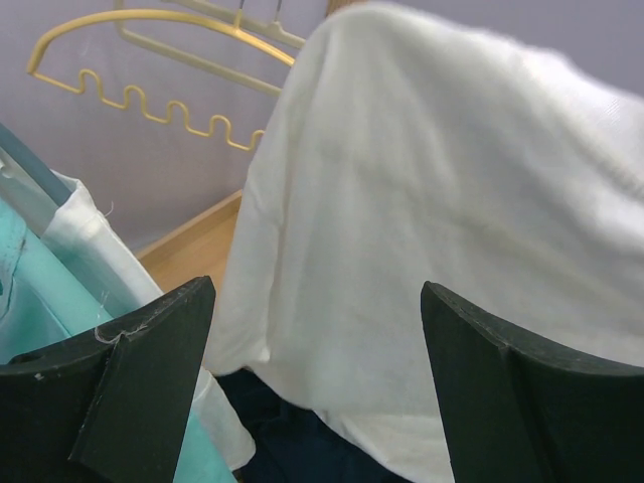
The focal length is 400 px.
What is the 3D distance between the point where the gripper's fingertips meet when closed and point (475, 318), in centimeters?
6.3

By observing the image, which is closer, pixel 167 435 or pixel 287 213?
pixel 167 435

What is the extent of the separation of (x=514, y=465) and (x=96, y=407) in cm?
8.3

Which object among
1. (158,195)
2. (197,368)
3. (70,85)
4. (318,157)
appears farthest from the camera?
(158,195)

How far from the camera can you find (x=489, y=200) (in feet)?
0.57

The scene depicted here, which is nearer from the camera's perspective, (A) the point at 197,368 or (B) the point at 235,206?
(A) the point at 197,368

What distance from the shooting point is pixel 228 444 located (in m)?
0.30

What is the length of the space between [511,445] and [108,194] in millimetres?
702

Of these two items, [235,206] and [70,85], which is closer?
[70,85]

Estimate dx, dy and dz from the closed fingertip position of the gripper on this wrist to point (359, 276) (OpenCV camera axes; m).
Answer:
(0.023, 0.002, 0.071)

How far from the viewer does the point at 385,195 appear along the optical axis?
194mm

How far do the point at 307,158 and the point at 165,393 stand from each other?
4.94 inches

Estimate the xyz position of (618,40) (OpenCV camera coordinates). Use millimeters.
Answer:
(354, -242, 466)

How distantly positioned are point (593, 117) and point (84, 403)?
17.3 centimetres

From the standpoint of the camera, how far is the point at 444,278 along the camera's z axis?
204 millimetres

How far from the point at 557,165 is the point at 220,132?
0.66 metres

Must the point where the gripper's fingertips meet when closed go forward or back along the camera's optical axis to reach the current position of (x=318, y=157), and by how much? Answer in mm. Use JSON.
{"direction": "forward", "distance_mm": 43}

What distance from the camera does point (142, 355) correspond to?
0.09 m

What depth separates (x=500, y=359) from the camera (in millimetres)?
84

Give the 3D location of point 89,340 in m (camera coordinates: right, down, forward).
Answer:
(-0.051, 0.021, 0.085)

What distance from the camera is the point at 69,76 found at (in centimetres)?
49.0

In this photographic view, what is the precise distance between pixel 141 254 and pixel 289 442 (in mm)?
447

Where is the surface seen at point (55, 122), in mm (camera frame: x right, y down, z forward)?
(-352, -160, 515)

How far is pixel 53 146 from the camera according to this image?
0.53 metres

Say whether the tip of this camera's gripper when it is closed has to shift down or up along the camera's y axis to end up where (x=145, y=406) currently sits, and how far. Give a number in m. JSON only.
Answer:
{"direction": "down", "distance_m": 0.022}

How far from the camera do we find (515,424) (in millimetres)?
78

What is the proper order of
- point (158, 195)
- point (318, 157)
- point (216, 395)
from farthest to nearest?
point (158, 195)
point (216, 395)
point (318, 157)
